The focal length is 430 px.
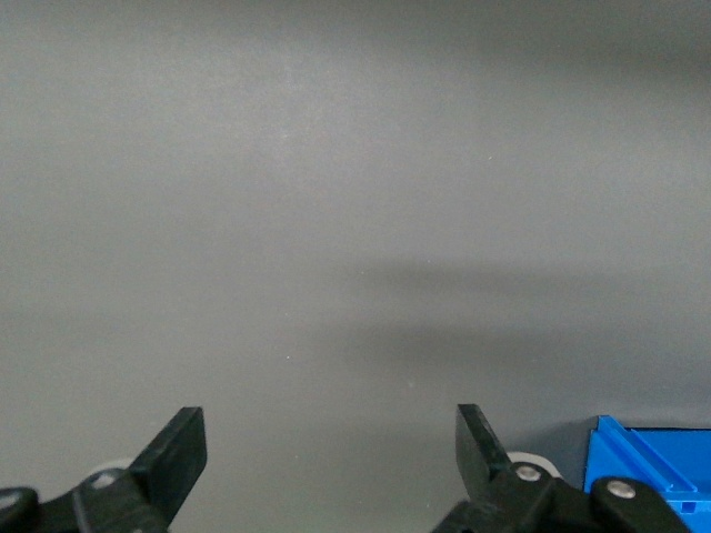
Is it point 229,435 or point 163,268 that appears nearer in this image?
point 163,268

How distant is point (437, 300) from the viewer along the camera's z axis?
518mm

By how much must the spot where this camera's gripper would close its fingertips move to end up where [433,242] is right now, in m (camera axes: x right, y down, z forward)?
(0.098, -0.096, 0.338)

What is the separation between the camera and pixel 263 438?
55.7 cm

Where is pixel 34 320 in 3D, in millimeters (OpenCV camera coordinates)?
(-397, 60, 523)

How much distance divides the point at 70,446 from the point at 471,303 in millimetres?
550

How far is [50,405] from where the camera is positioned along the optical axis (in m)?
0.548

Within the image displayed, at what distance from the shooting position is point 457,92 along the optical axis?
467mm

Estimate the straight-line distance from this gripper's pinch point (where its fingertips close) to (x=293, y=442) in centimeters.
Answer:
43.2

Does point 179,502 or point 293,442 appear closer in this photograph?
point 179,502

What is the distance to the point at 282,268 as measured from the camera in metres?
0.510

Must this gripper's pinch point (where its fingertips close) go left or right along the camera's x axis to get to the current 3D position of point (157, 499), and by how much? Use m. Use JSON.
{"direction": "left", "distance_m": 0.045}

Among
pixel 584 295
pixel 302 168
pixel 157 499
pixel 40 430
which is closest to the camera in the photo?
pixel 157 499

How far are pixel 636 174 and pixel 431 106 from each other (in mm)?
247

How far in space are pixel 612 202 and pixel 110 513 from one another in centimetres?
54.6

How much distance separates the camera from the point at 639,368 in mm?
536

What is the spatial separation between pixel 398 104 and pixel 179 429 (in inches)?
16.57

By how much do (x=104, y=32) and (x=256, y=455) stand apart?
20.68 inches

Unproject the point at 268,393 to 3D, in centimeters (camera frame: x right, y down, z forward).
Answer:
(-11.5, 15.5, 54.4)

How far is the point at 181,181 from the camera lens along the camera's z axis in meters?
0.487

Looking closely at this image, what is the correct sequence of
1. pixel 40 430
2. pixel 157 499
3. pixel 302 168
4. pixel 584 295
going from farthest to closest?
pixel 40 430 > pixel 584 295 > pixel 302 168 > pixel 157 499

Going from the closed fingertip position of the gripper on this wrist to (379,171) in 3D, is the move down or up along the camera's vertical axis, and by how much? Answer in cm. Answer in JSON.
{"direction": "up", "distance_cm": 17.5}

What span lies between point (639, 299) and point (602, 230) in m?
0.101

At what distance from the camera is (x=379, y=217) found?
19.56 inches

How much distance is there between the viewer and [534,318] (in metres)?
0.522

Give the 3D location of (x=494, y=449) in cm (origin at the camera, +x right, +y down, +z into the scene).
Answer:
(3.7, 4.9, 11.8)

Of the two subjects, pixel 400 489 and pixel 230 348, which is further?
pixel 400 489
